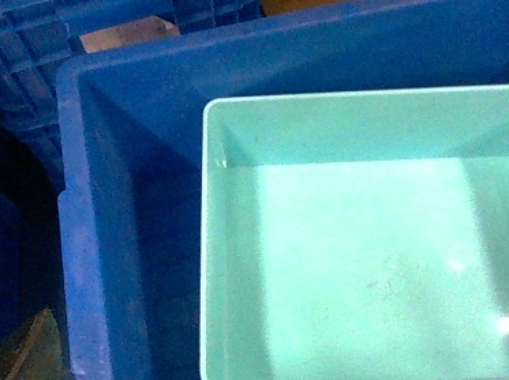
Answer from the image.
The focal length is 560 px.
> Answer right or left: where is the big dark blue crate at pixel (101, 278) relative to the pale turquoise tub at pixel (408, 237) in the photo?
Left.
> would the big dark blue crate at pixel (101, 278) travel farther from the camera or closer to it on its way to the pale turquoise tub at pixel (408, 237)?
Farther.
